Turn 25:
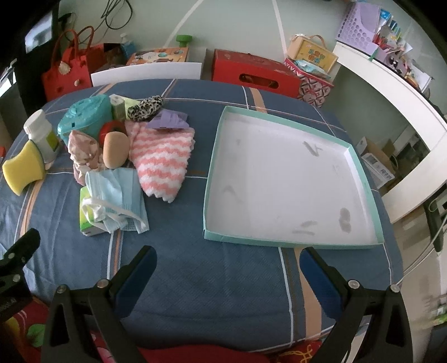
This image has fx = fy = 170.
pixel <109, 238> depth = 16 cm.
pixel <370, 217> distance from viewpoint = 23 cm.
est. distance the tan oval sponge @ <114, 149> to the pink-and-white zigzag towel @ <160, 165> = 7 cm.
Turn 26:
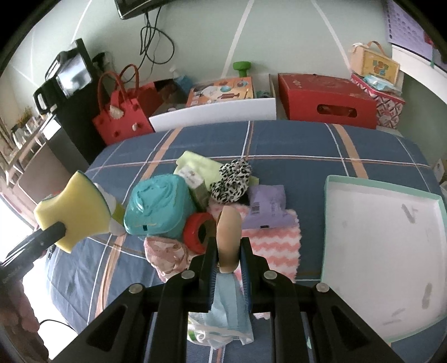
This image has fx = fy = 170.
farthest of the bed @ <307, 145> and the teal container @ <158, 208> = The bed.
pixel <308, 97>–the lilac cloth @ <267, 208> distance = 42 cm.
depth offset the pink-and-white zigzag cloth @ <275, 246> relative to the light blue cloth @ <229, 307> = 3 cm.
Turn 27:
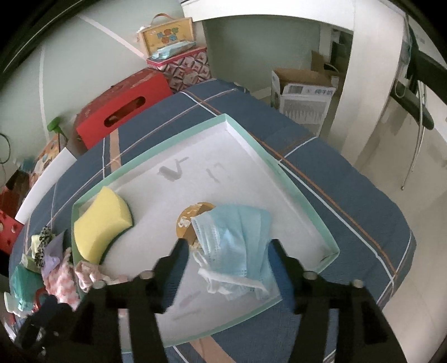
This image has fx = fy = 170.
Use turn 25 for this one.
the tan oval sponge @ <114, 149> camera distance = 17 cm.
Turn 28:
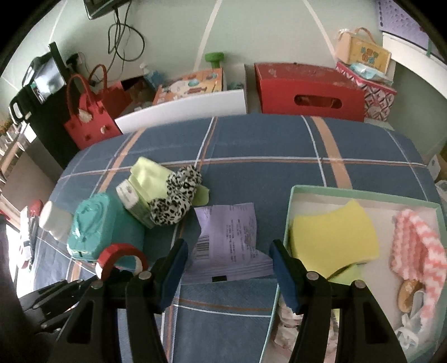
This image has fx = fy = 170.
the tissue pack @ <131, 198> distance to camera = 18 cm.
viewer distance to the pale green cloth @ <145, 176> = 27 cm.
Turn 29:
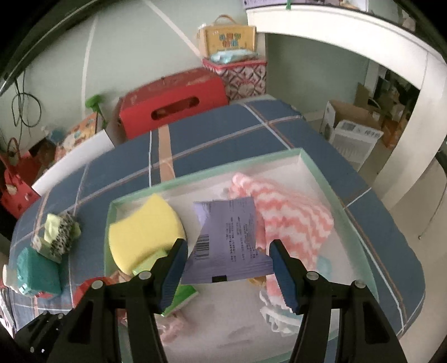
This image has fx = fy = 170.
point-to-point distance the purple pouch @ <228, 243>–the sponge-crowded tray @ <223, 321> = 10 cm.
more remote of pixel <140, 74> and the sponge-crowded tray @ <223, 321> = Pixel <140, 74>.
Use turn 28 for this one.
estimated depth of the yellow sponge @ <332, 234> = 14 cm.
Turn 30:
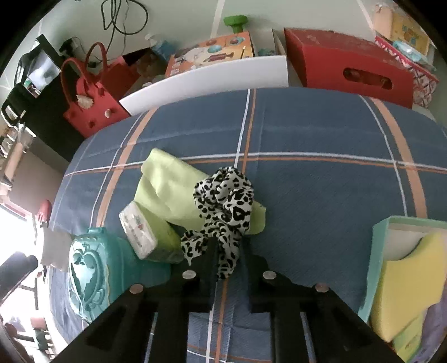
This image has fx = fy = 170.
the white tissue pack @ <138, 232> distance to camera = 11 cm.
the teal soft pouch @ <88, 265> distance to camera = 9 cm.
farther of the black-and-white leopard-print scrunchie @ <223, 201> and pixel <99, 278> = The black-and-white leopard-print scrunchie @ <223, 201>.
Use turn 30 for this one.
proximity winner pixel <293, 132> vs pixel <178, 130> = Pixel <293, 132>.
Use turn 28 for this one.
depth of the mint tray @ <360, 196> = 16 cm.
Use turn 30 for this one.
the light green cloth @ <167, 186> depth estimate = 19 cm.
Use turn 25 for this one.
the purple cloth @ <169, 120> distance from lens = 22 cm.
